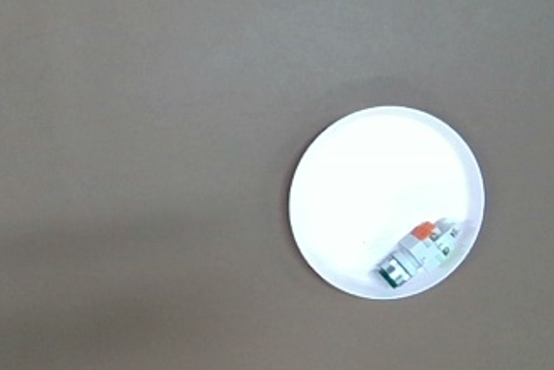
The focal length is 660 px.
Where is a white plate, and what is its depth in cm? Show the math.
Location: (385, 171)
Opposite edges: (289, 202), (483, 202)
Apparent size = 483 - 289 = 194 px
True size ~ 18.6 cm
Distance from the camera = focal length * true size / apparent size = 660 * 18.6 / 194 = 63.3 cm
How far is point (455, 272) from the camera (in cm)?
64.4
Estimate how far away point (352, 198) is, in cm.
63.1
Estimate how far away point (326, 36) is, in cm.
61.6
